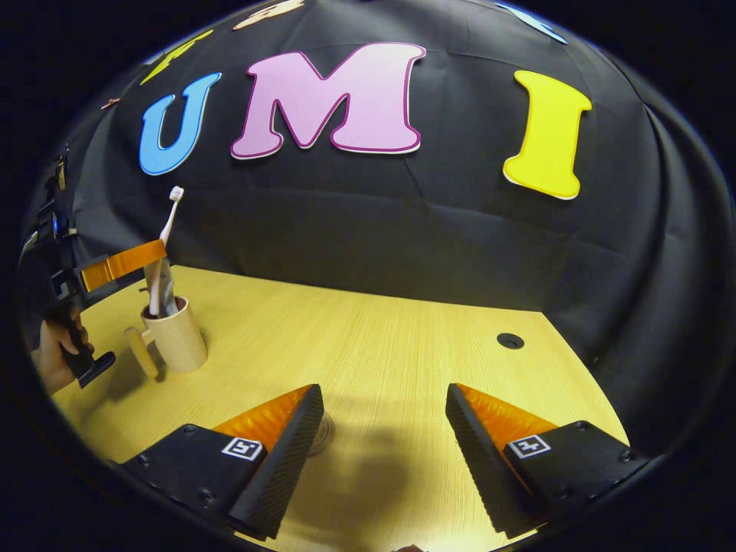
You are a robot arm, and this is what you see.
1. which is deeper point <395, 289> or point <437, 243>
point <395, 289>
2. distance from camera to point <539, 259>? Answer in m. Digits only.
0.418
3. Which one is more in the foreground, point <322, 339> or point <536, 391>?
point <536, 391>
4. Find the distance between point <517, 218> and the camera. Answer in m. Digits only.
0.392
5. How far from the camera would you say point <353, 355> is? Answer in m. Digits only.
0.353
